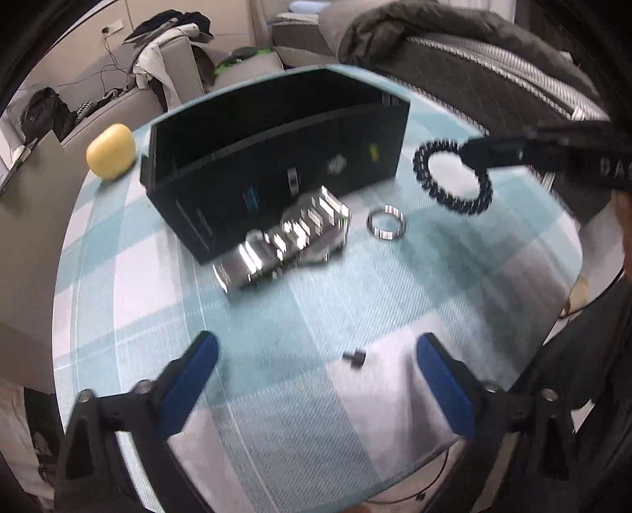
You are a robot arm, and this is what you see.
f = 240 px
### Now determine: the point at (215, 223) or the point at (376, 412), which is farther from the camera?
point at (215, 223)

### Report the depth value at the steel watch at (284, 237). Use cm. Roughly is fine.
14

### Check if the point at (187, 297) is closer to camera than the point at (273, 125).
yep

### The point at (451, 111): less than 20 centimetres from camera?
nope

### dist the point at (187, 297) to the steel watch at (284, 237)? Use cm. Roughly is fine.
8

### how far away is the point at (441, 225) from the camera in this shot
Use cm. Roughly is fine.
16

